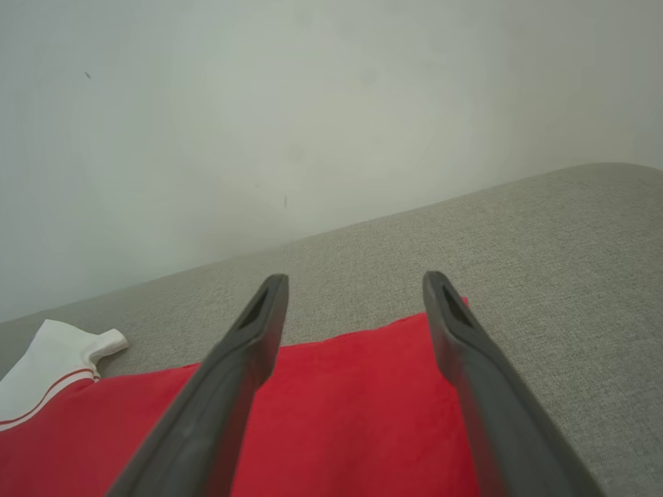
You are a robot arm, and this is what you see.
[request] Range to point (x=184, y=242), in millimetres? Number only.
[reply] 577
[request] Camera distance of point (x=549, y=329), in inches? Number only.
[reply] 7.0
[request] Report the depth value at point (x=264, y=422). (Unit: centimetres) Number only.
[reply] 18.0
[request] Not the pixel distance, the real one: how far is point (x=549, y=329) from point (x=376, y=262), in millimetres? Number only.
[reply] 146
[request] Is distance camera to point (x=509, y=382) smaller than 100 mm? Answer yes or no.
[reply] yes
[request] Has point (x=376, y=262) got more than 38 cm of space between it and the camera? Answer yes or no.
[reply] no
